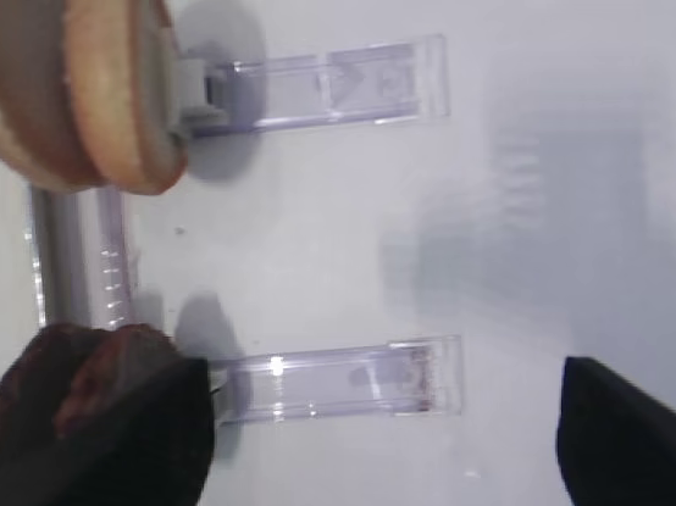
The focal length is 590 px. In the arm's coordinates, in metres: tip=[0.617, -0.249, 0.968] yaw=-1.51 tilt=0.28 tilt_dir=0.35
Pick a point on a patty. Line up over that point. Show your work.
Patty: at (79, 379)
Going straight down, the gripper lands at: (412, 285)
Offset right in the picture ≈ -0.125 m
Offset up in the picture ≈ -0.027 m
Picture right, in the arm's axes = (cos(yaw), sin(yaw)) = (cos(-1.51), sin(-1.51)) = (0.061, -0.998)
Picture up, in the arm's axes = (-sin(yaw), cos(yaw)) = (0.998, 0.061)
Move = offset right × picture right + offset up × picture up = -0.125 × (0.061, -0.998) + (-0.027) × (0.998, 0.061) = (-0.035, 0.123) m
Goal = tip + move = (0.617, -0.249) + (-0.035, 0.123) = (0.582, -0.126) m
Length of the move = √((-0.035)² + 0.123²) = 0.128 m
Lined up already (within 0.02 m)? 0.128 ≥ 0.02, so no
